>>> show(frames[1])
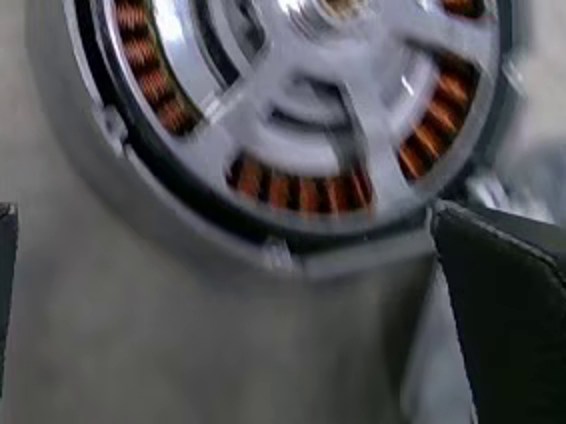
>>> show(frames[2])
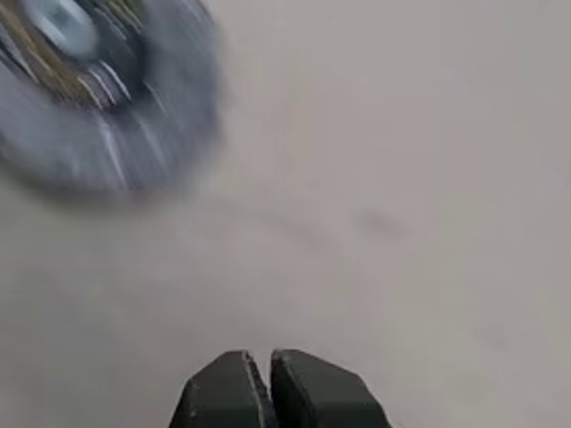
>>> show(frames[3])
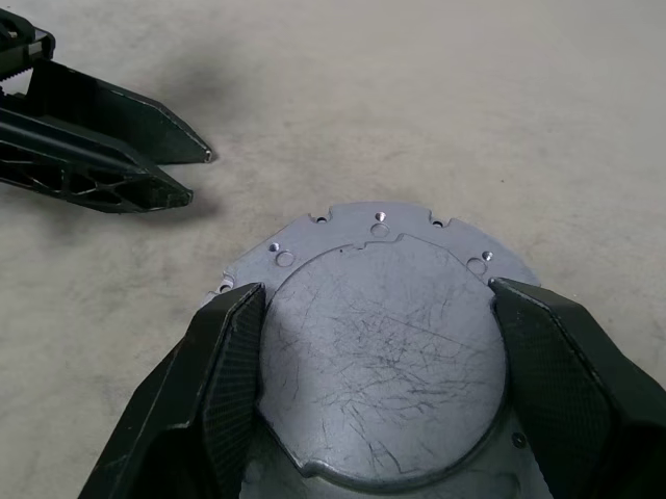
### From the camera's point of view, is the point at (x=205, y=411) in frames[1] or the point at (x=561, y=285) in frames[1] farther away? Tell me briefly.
the point at (x=205, y=411) in frames[1]

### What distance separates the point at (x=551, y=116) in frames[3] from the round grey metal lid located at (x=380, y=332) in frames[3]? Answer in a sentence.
It's about 16.6 centimetres.

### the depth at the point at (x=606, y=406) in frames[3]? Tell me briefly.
Roughly 5.9 centimetres.

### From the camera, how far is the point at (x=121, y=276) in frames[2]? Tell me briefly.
Close to 17.9 centimetres.

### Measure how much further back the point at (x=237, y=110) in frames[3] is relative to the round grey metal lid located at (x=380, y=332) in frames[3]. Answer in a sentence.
The point at (x=237, y=110) in frames[3] sits 11.4 centimetres further back.

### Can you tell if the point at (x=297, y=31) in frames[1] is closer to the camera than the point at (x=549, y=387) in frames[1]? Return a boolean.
false

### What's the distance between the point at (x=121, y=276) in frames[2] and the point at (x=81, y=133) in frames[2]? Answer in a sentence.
My estimate is 3.5 centimetres.

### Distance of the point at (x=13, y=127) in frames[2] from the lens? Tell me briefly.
Close to 17.8 centimetres.

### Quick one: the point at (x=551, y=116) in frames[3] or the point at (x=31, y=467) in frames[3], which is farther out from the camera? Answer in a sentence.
The more distant is the point at (x=551, y=116) in frames[3].

